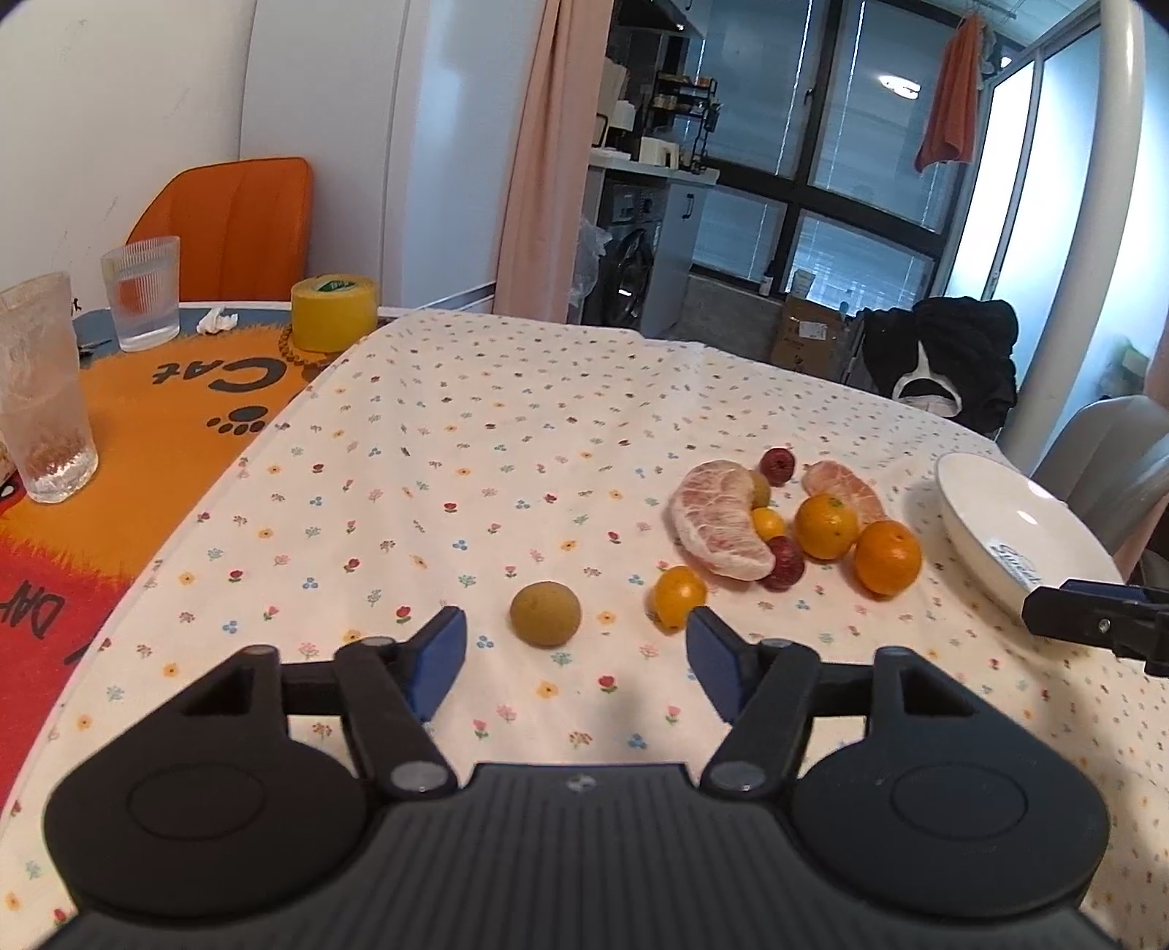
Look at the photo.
Q1. Find the distance between the yellow tape roll at [334, 313] and the camera.
a) 359 millimetres
b) 888 millimetres
c) 1397 millimetres
d) 564 millimetres
A1. a

Q2. How far is the yellow tape roll at [334, 313] located from the orange chair at [234, 220]?
a) 715 millimetres
b) 336 millimetres
A2. a

Q3. Is the breadth of the small green fruit at [545, 612] smaller than 12 millimetres?
a) No
b) Yes
A3. a

Q4. Looking at this photo, what's the depth of the floral tablecloth at [476, 439]?
a) 286 millimetres
b) 95 millimetres
c) 165 millimetres
A4. a

Q5. At what distance from the camera does the orange chair at [234, 220] appear?
a) 1623 millimetres
b) 767 millimetres
A5. b

